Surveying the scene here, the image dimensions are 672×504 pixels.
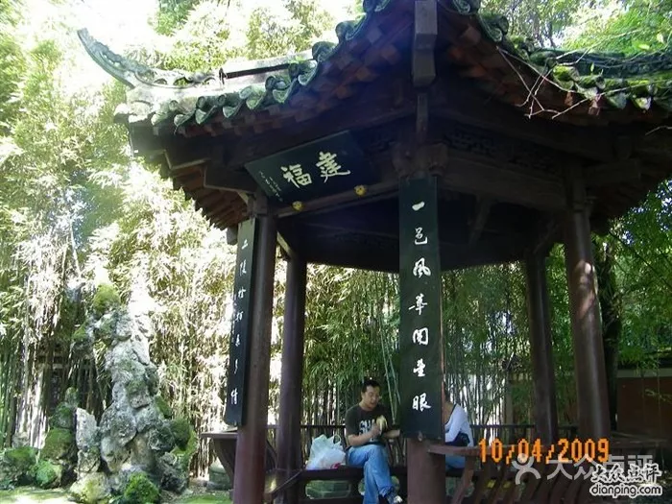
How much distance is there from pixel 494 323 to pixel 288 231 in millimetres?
3481

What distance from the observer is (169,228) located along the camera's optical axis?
925cm

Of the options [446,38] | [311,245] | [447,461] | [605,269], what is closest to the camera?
[446,38]

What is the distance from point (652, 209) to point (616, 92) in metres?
3.28

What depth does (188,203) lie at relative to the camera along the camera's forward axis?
9445 mm

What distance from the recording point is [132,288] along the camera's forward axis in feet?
30.1

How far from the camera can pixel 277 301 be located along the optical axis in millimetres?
8859

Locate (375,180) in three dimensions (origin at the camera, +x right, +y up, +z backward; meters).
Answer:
(0.26, 0.46, -3.51)

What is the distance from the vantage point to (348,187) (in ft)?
11.7

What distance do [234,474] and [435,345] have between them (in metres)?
1.69

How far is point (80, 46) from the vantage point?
9.64 m

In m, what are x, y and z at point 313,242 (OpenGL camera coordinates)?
(-0.22, 0.09, -5.20)

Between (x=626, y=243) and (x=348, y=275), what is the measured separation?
3.60 m

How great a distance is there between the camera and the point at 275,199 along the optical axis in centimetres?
388

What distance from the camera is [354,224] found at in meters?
5.08

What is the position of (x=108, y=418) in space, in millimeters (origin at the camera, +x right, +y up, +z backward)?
(-3469, -2538, -8312)

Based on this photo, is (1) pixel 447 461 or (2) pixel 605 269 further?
(2) pixel 605 269

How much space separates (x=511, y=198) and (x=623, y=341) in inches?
198

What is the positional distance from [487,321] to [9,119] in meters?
8.82

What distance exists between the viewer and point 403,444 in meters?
6.19

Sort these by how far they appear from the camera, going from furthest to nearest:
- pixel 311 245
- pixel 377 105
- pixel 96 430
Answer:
1. pixel 96 430
2. pixel 311 245
3. pixel 377 105

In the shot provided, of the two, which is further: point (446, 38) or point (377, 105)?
point (377, 105)

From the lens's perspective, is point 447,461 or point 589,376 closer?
point 589,376
